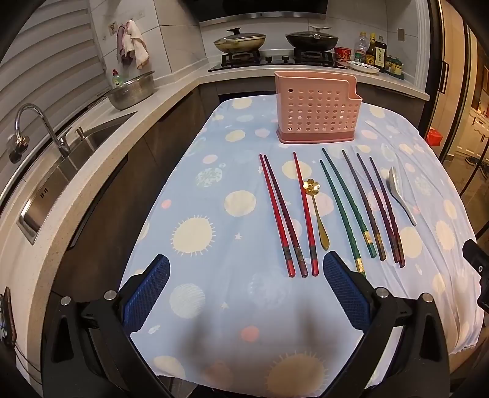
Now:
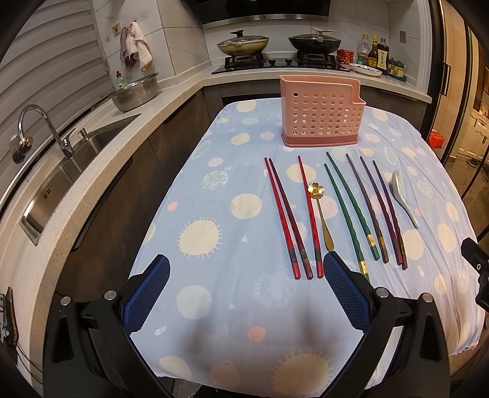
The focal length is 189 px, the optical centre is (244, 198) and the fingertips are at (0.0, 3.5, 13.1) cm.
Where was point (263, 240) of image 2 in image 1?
[257, 238]
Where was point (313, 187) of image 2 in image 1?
[308, 184]
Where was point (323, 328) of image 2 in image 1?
[320, 328]
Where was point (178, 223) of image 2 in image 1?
[172, 221]
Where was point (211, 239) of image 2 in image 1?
[205, 237]
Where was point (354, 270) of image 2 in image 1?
[353, 270]
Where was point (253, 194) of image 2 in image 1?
[247, 191]
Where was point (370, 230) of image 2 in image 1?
[367, 227]
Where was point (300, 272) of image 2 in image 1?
[295, 270]
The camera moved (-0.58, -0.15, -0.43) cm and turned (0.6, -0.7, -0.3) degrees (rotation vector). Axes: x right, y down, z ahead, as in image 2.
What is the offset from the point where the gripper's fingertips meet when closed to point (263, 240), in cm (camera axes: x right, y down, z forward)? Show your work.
Match in image 1: (257, 238)
Lens distortion: small
Without the rotation = (257, 238) rotated by (-0.6, 0.7, 0.3) degrees = (259, 240)
Disparity in x = 259 - 263 = -4 px, too small to triangulate
Depth by eye: about 25.2 cm
Right of the camera: about 2.6 cm
Down from the camera: about 5.8 cm
Offset = (right, down, depth) - fingertips = (2.6, 5.8, 25.2) - (0.0, 3.5, 13.1) = (2.6, 2.3, 12.1) cm
Would the fingertips close on that exact spot? no
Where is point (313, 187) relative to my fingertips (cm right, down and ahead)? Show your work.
Match in image 1: (308, 184)
Lens distortion: small
Without the rotation = (308, 184) rotated by (-0.6, 0.7, 0.3) degrees = (311, 186)
Disparity in x = 311 - 313 = -2 px, too small to triangulate
Depth by eye: about 29.4 cm
Right of the camera: about 11.2 cm
Down from the camera: about -1.8 cm
Offset = (right, down, depth) - fingertips = (11.2, -1.8, 29.4) - (0.0, 3.5, 13.1) = (11.2, -5.3, 16.3) cm
Would the fingertips close on that exact spot? no
